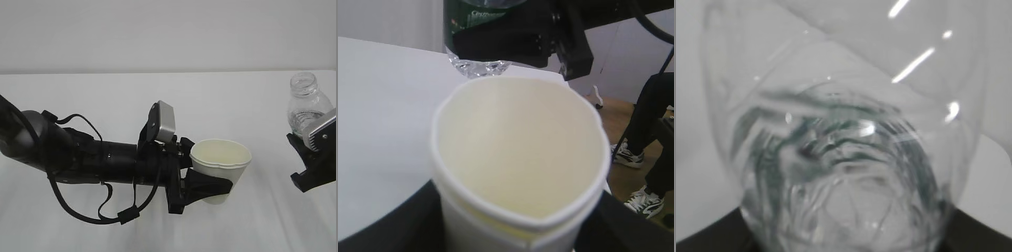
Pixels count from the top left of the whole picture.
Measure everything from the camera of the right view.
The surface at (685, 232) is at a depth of 19 cm.
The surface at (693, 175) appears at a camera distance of 22 cm.
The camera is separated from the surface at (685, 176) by 22 cm.
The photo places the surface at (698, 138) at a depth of 25 cm.
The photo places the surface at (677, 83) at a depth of 27 cm.
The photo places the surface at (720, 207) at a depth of 22 cm.
